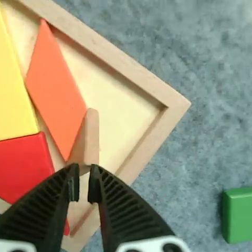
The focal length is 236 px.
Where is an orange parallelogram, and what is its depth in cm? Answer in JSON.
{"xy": [54, 89], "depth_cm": 12.9}
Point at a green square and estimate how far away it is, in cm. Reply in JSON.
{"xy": [240, 215], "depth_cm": 14.7}
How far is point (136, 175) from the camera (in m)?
0.14
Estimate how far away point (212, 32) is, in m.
0.13
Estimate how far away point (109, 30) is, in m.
0.13
